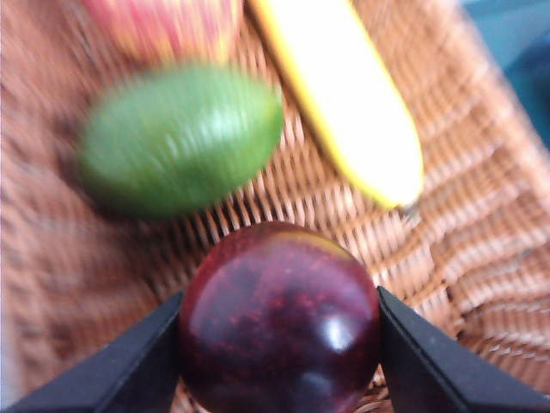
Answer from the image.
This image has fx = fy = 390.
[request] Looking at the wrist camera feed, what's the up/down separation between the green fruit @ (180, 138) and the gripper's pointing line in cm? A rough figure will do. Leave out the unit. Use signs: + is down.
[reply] -5
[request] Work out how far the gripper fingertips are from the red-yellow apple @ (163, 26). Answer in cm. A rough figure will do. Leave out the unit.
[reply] 11
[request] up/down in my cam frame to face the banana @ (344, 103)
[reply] up
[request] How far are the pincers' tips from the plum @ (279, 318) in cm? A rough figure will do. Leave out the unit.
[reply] 3
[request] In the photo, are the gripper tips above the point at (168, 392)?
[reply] yes
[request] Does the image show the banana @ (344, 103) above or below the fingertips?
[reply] above
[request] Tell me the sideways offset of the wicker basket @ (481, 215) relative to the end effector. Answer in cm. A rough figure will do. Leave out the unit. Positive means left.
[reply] -9
